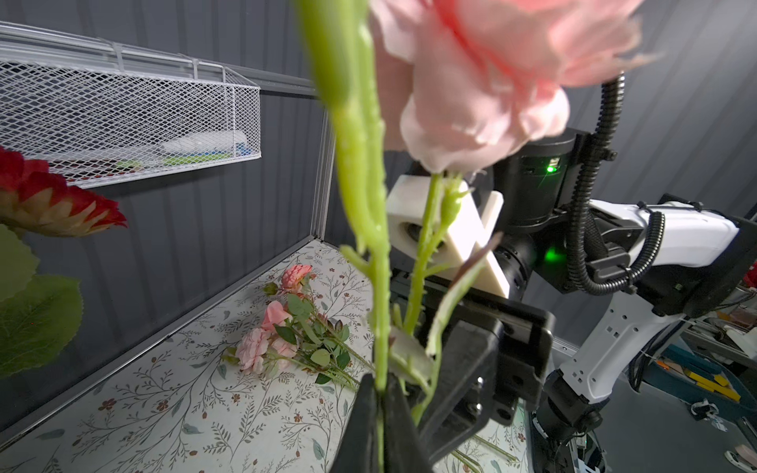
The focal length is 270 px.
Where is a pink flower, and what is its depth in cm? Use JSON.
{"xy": [253, 345], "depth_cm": 46.9}
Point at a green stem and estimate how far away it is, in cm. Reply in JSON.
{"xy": [427, 248], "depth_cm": 9.3}
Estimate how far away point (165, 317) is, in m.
0.557
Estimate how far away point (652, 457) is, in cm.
54.8
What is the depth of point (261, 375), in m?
0.509
